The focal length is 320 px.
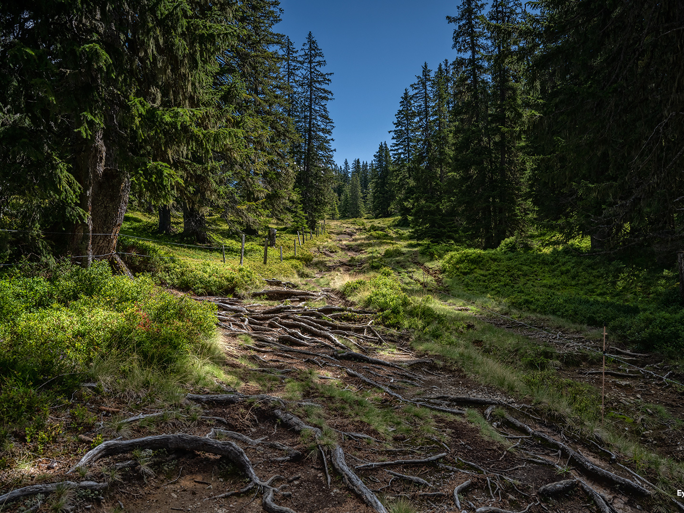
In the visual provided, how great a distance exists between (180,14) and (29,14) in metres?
2.93

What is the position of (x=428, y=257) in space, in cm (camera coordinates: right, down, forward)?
(641, 5, 2304)

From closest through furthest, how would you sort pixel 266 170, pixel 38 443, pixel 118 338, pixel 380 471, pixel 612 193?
pixel 38 443
pixel 380 471
pixel 118 338
pixel 612 193
pixel 266 170

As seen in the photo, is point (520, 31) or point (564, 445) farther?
point (520, 31)

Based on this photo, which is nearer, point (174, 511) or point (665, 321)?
point (174, 511)

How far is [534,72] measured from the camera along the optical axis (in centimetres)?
1152

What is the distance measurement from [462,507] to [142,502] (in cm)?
294

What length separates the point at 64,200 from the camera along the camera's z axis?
23.9 feet

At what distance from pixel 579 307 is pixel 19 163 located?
15.6 metres

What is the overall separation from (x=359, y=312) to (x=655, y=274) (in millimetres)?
11666

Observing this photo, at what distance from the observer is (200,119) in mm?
10573

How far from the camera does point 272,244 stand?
23112 mm

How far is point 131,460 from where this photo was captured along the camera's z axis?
3049mm

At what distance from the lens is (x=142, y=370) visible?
14.8ft

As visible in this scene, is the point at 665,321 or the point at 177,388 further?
the point at 665,321

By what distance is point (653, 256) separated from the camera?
42.6ft

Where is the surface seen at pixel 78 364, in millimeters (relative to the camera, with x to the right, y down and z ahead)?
(-3266, 1338, 4086)

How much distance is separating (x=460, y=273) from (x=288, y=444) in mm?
16659

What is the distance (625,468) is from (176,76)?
1269 cm

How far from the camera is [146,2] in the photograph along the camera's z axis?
7996 millimetres

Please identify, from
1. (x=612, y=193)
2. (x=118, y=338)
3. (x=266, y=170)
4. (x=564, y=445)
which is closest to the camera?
(x=564, y=445)

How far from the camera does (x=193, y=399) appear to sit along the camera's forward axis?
437cm

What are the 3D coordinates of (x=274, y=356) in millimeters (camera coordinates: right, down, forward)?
(-1487, 2211, 7100)
